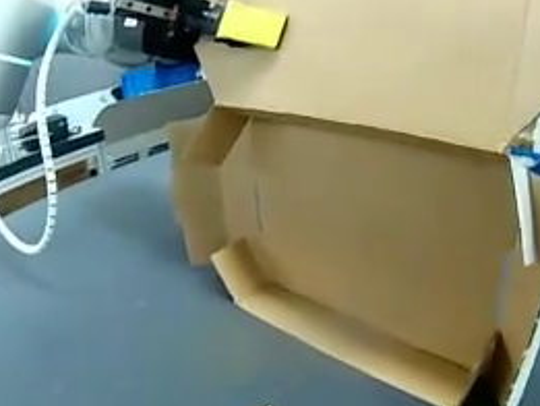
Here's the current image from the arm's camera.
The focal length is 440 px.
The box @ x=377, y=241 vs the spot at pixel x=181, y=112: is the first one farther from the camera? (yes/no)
No.
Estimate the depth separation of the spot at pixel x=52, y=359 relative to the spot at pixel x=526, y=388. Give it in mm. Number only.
88
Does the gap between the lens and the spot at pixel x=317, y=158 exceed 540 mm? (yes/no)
No.
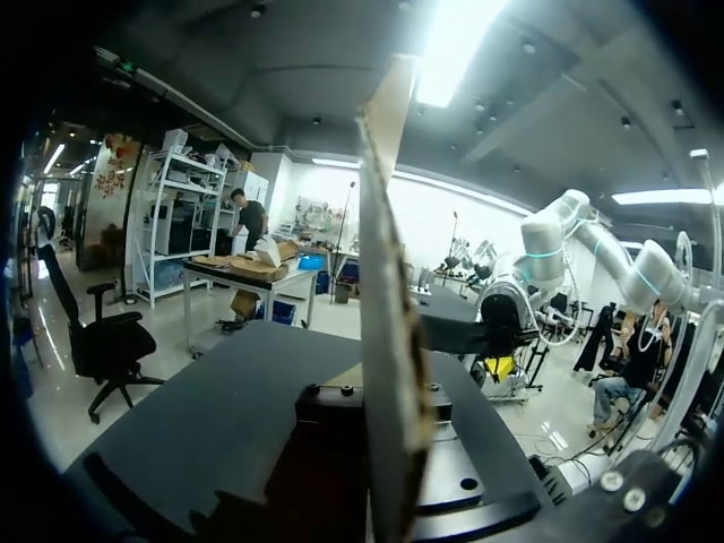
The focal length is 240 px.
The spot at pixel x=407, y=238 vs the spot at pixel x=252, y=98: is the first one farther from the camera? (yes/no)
Yes.
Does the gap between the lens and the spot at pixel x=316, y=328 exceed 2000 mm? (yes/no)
Yes.
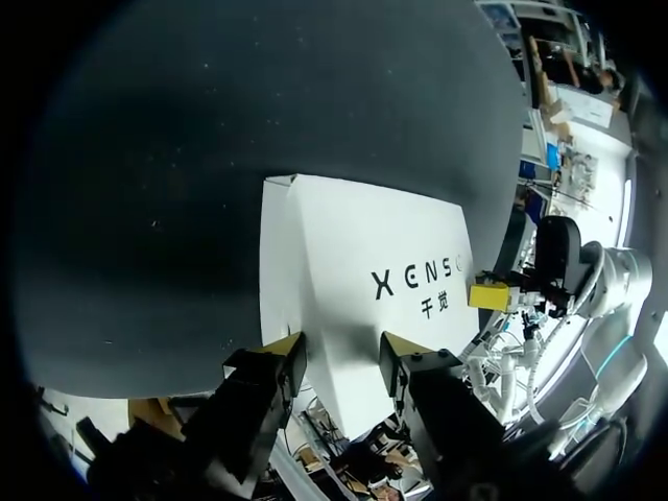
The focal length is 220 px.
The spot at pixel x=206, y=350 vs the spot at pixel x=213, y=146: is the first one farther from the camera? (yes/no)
Yes.
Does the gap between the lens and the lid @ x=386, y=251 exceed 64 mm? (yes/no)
Yes.
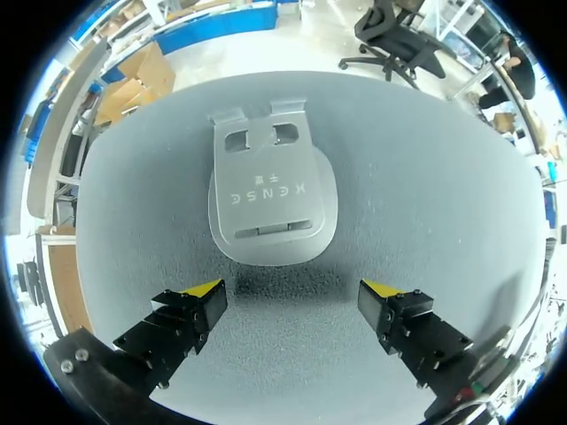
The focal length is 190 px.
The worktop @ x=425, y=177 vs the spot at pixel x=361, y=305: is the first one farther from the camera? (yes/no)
Yes.
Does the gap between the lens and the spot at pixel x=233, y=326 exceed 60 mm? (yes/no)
Yes.
